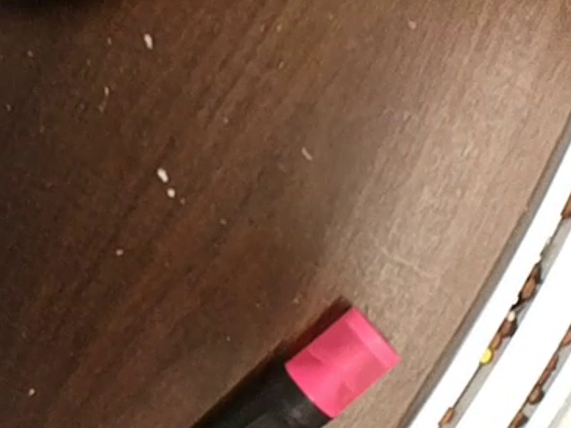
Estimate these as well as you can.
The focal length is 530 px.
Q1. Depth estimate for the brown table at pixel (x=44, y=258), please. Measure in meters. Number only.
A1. 0.183

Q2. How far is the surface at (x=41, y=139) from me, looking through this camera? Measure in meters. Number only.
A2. 0.182

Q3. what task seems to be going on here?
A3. it's not clear, but it might be cleaning up the small pale crumbs on the brown surface.

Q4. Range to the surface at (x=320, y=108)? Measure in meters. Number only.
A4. 0.187

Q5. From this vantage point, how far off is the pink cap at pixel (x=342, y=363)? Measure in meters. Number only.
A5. 0.173

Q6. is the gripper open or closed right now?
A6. you can't tell from this view, since no pair of jaws is clearly visible.

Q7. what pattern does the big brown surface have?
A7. streaky wood grain

